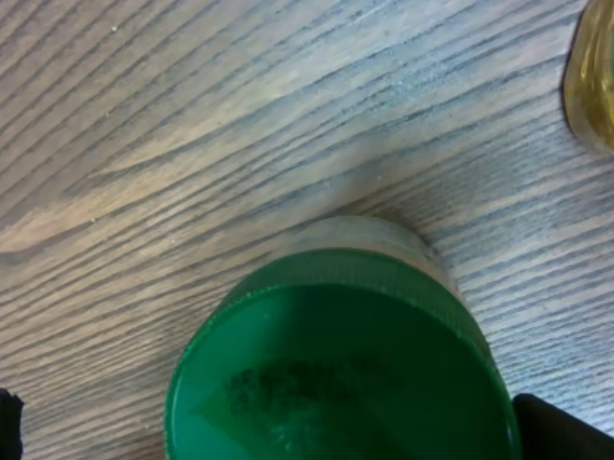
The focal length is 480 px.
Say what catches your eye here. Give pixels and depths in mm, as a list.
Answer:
- round green lid (345,376): 83 mm

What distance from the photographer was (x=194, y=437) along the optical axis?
88 mm

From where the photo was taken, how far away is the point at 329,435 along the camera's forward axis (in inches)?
3.33

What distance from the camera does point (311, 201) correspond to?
0.17m

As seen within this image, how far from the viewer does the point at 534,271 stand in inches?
6.30

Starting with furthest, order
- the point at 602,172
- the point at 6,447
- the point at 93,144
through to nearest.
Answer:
1. the point at 93,144
2. the point at 602,172
3. the point at 6,447

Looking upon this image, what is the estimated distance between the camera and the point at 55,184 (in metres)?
0.18

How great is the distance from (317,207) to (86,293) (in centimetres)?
9.8

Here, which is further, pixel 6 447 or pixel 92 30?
pixel 92 30

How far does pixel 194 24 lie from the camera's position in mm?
163

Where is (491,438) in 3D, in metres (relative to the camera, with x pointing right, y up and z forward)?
(0.031, -0.035, 0.081)

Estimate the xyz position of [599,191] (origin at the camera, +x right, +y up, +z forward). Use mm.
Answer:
(90, 12, 154)

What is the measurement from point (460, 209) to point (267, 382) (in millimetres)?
100

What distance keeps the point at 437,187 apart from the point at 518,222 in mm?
28

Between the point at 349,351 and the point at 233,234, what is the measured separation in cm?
9.8

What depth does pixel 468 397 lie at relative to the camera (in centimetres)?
8.1

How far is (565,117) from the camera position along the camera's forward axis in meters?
0.15
